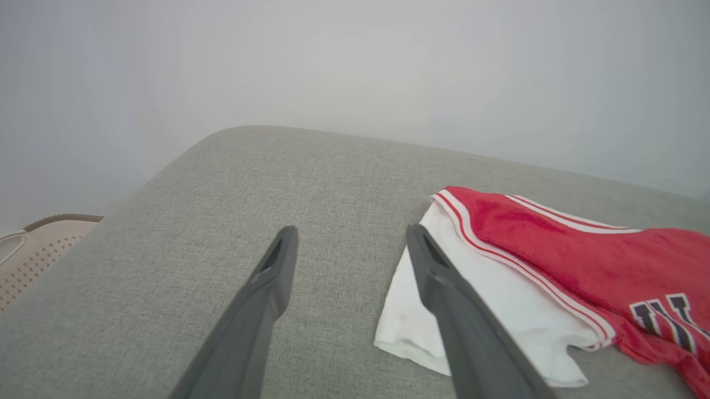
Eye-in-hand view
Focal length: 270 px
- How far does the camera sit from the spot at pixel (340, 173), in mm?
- 328 mm.
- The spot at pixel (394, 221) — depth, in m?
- 0.262 m.
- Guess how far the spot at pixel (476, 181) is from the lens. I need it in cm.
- 32.6 cm.
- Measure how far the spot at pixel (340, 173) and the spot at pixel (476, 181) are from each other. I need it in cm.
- 16.3 cm.
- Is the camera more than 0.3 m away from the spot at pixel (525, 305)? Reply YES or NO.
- NO.
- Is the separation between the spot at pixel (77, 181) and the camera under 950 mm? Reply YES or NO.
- YES.
